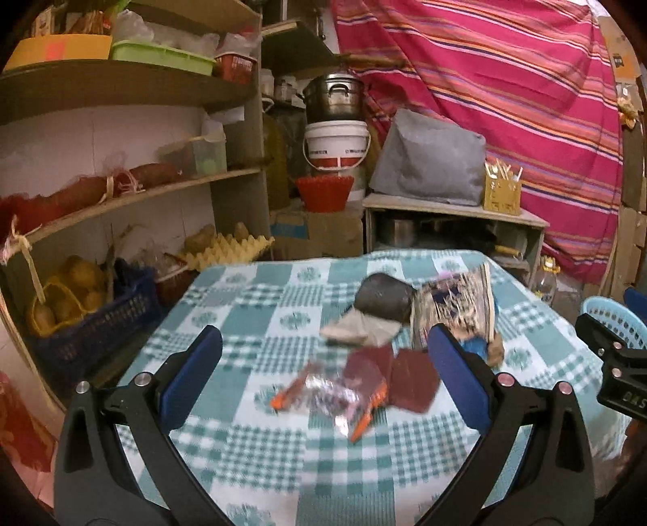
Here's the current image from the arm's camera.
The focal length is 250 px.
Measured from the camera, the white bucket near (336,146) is 1.005 meters away.
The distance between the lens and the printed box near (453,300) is 0.273 meters.
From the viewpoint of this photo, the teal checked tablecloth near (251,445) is 0.186 meters away.
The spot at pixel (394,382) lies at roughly 0.245 meters from the camera.
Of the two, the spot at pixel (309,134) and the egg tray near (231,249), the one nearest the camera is the egg tray near (231,249).
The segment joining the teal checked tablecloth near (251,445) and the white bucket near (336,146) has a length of 1.062 meters.
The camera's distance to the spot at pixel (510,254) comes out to 0.707 meters.
